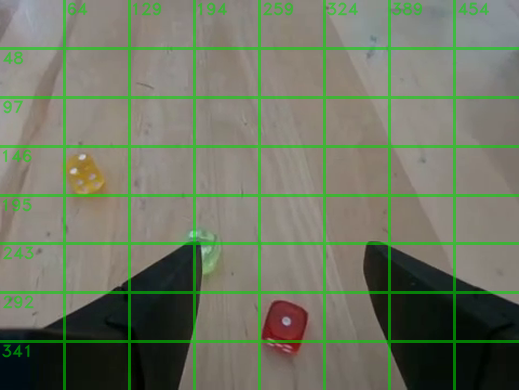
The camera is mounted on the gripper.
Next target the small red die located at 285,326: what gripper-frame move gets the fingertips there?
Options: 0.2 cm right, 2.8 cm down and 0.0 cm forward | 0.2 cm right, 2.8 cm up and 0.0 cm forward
0.2 cm right, 2.8 cm down and 0.0 cm forward
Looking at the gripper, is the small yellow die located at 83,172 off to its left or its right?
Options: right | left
left
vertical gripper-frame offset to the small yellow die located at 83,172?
1.0 cm up
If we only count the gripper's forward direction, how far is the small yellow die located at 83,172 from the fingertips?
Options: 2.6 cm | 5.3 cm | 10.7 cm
5.3 cm
